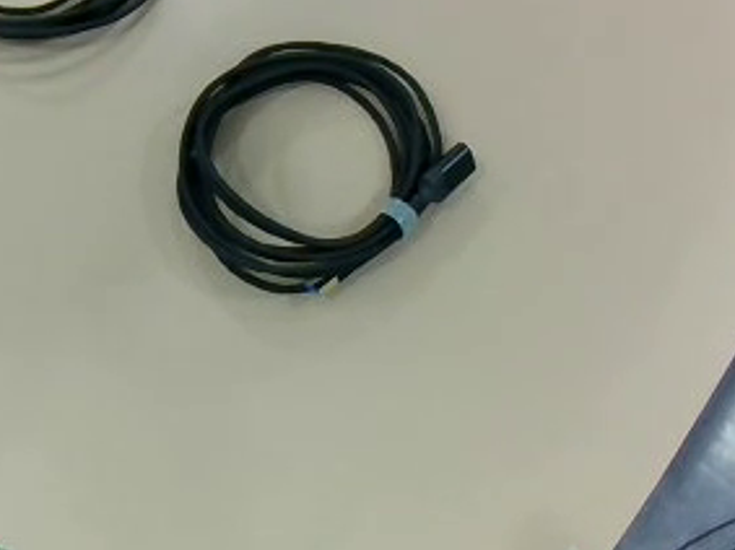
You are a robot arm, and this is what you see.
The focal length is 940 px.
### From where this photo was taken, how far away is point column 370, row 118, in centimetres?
Close to 49.7 cm.

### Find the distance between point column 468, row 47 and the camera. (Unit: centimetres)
That's 51.5 cm.

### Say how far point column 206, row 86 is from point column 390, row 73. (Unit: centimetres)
The distance is about 9.9 cm.

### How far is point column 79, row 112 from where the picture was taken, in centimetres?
48.5 cm, roughly.

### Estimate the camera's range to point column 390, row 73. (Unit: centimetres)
Close to 49.3 cm.

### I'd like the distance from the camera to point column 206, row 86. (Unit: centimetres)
Maybe 49.6 cm.

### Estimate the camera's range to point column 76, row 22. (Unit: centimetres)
49.2 cm from the camera.

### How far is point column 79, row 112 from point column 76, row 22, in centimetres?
~5.4 cm

